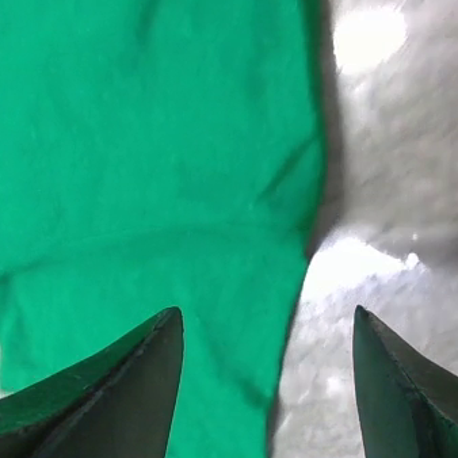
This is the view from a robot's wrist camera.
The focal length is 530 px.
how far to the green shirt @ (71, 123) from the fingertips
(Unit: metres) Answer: Close to 0.130 m.
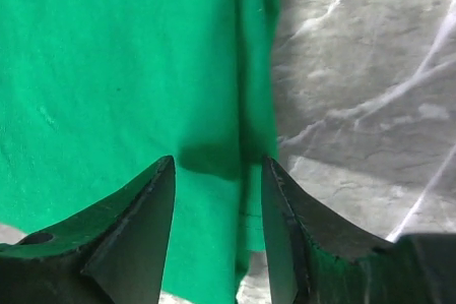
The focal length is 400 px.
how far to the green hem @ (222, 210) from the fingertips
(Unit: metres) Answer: Close to 0.021 m.
